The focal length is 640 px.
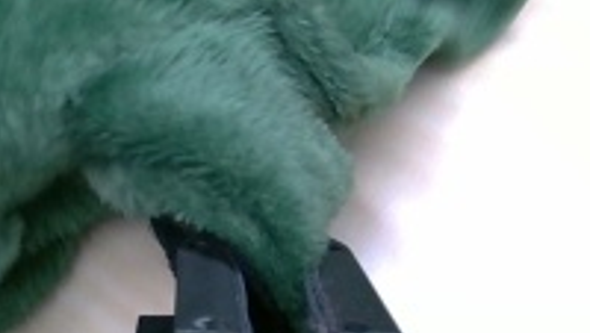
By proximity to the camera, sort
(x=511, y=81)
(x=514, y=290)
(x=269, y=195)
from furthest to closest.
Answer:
(x=511, y=81) > (x=514, y=290) > (x=269, y=195)

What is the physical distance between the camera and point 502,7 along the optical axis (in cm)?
19.9

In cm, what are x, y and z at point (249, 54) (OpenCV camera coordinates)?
(-0.8, -1.9, 11.0)

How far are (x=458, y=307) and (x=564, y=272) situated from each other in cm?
2.7

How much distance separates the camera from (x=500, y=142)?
185 mm

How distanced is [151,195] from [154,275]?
6.7cm

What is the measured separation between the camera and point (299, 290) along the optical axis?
88mm

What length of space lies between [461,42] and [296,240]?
0.406 feet

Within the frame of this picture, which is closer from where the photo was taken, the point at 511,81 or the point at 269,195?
the point at 269,195

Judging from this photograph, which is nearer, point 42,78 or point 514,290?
point 42,78

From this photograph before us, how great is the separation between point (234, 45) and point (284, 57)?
1.7 cm

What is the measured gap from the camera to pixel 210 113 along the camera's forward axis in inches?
3.78

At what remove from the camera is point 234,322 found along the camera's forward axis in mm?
74

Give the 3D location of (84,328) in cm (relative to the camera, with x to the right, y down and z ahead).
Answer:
(-5.2, 4.0, 14.9)

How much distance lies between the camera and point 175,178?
0.10 m

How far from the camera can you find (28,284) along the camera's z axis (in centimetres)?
15.0

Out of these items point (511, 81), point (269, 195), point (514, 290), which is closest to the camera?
point (269, 195)

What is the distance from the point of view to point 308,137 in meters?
0.11

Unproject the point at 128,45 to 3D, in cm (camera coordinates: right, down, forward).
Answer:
(-2.7, -1.9, 10.2)

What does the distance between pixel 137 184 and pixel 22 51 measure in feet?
0.09

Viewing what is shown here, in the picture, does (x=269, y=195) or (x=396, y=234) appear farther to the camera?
(x=396, y=234)

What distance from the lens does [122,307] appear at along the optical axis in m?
0.15

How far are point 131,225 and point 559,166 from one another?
0.11 metres
